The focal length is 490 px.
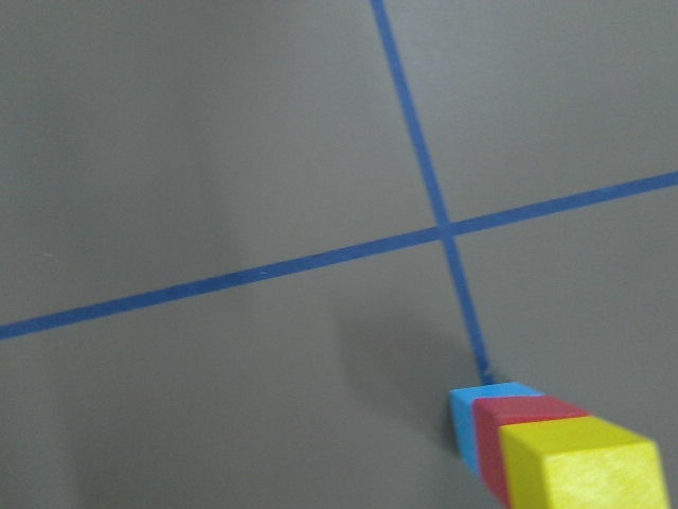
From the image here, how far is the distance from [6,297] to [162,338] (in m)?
0.130

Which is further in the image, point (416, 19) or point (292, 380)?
point (416, 19)

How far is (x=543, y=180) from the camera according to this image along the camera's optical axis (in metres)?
0.390

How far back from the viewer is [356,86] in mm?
401

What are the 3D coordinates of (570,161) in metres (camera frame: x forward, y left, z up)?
(0.391, -0.184, 0.076)

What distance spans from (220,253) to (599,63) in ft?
1.123

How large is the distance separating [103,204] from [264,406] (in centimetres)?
20.6

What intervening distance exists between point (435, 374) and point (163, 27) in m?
0.357

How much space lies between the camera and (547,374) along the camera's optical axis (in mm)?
377

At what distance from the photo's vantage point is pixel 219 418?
37.7 cm

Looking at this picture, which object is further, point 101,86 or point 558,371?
point 101,86

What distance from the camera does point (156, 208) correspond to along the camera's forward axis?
394mm

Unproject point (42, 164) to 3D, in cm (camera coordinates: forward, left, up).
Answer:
(39.9, 24.1, 7.5)

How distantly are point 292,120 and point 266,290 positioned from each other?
0.139m

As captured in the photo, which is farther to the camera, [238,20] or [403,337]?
[238,20]

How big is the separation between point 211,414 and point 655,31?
47.1 centimetres

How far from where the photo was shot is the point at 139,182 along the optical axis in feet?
1.300

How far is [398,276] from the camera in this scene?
385 millimetres

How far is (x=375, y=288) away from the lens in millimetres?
385

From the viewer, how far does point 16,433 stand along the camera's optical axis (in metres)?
0.378

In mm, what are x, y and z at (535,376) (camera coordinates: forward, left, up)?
(377, -151, -92)
